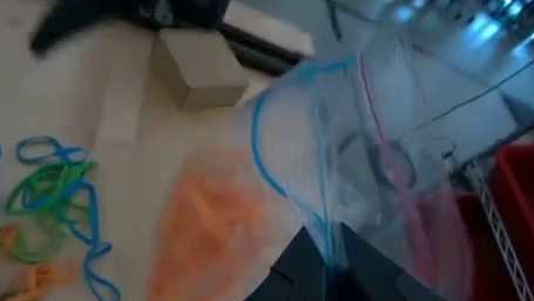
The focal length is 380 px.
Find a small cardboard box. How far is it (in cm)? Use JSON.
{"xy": [202, 74], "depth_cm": 53.0}
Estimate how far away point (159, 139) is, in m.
0.500
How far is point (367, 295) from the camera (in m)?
0.063
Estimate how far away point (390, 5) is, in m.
3.461
